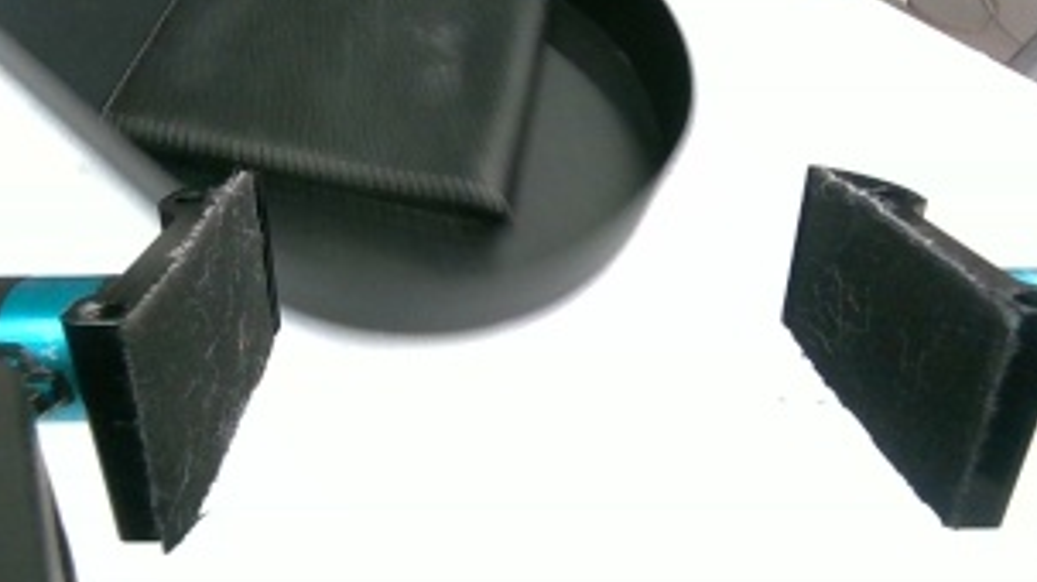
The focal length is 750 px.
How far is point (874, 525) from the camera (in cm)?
17.6
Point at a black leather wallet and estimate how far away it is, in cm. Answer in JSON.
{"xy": [333, 70], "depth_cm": 21.2}
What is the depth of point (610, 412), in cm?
18.4
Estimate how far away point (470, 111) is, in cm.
20.7
